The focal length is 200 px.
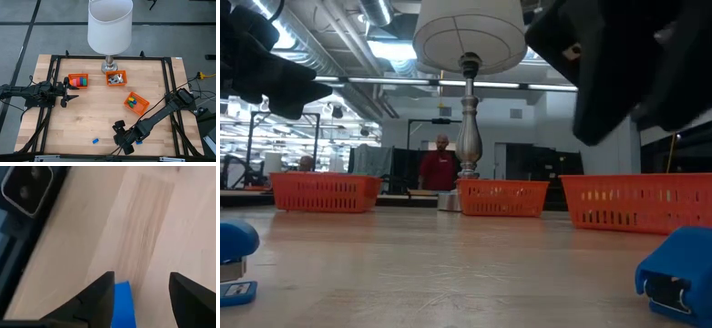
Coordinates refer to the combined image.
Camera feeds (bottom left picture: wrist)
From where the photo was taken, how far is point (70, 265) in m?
0.169

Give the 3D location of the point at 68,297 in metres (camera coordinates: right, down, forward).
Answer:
(-0.032, 0.041, 0.164)

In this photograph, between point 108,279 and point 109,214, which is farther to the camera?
point 109,214

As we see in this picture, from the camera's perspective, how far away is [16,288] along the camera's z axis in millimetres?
171

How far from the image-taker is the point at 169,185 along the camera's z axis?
0.177 meters

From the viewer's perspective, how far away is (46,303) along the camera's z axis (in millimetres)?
164

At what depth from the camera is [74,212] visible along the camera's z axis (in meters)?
0.178

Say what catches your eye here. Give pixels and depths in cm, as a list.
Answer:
- remover [122, 309]: 13.8 cm

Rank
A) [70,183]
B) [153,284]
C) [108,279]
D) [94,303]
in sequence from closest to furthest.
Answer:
1. [94,303]
2. [108,279]
3. [153,284]
4. [70,183]

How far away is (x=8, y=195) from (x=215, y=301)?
0.130 m

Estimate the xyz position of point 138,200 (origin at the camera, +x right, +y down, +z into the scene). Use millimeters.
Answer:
(28, -42, 176)

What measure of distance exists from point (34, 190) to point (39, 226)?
3.3cm

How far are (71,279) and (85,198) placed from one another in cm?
7.3

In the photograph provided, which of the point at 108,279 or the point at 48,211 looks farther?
the point at 48,211

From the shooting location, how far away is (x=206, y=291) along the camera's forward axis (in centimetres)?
7.7

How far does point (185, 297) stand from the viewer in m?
0.081

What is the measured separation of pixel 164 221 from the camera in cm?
17.1
